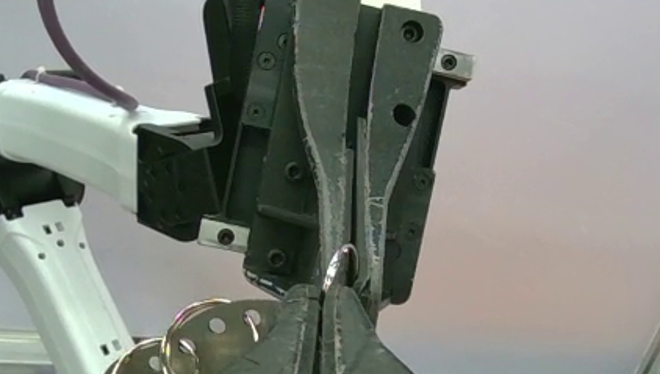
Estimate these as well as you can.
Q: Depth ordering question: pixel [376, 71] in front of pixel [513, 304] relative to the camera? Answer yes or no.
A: yes
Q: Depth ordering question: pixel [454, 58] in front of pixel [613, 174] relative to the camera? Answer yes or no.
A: yes
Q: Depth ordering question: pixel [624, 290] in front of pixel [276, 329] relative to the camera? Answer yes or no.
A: no
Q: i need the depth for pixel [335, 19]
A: roughly 22.1 cm
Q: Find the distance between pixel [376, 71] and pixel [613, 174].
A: roughly 73.8 cm
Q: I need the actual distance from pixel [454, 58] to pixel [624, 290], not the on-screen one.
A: roughly 82.1 cm
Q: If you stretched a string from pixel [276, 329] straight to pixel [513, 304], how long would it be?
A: roughly 85.4 cm
